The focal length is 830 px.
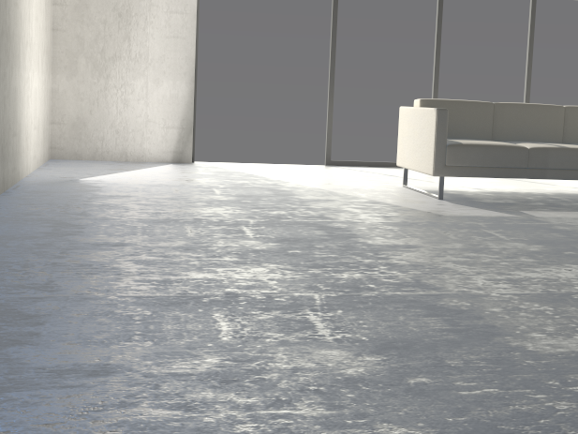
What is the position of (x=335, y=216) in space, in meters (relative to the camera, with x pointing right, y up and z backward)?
(0.25, 0.01, -4.39)

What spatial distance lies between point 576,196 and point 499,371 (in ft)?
14.3

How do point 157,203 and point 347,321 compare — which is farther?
point 157,203

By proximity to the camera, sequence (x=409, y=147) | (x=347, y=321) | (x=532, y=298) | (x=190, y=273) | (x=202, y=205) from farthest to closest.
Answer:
(x=409, y=147)
(x=202, y=205)
(x=190, y=273)
(x=532, y=298)
(x=347, y=321)

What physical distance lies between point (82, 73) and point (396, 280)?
16.4 ft

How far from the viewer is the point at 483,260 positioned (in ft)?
10.8

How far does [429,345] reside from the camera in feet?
6.86

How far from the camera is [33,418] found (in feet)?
5.11

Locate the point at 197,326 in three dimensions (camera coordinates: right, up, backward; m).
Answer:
(-0.24, -0.28, -2.19)

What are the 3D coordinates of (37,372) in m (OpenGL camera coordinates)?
(-0.53, -0.33, -1.80)

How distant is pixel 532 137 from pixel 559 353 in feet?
13.9

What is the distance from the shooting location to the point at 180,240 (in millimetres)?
3470

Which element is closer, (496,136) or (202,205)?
(202,205)

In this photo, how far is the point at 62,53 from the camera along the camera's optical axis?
23.2 ft

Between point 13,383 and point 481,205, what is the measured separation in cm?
383

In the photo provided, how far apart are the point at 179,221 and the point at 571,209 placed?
2.55 meters

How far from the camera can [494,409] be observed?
1.67 metres

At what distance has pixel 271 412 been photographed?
5.30ft

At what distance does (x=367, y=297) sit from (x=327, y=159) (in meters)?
5.26

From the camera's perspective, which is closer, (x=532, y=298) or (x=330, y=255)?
(x=532, y=298)

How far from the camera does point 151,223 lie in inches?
153

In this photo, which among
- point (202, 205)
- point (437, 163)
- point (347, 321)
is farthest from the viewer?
point (437, 163)

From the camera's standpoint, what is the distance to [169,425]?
1.54 meters
